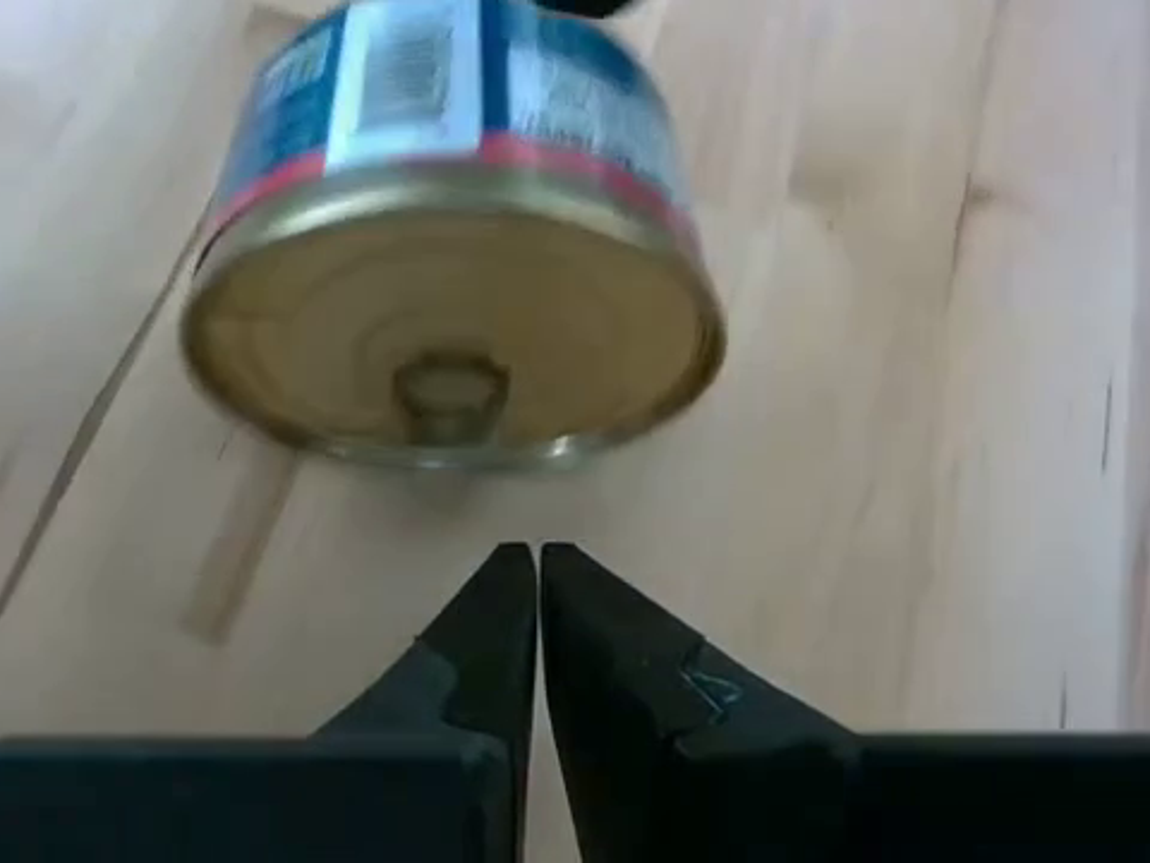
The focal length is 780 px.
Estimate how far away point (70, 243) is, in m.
0.18
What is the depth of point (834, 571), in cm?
16.7
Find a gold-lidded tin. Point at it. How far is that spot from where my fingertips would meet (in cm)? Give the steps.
Where the fingertips would meet: pixel (538, 574), depth ≈ 11.0 cm
Gold-lidded tin: pixel (451, 315), depth ≈ 10.7 cm
Ahead = object depth - fingertip depth = 10.7 - 11.0 = -0.3 cm
Right of the fingertips ≈ -1.2 cm
Down from the fingertips ≈ -3.6 cm
Total distance = √(ahead² + right² + down²) = √((-0.3)² + (-1.2)² + (-3.6)²) = 3.8 cm
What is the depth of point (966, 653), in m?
0.16
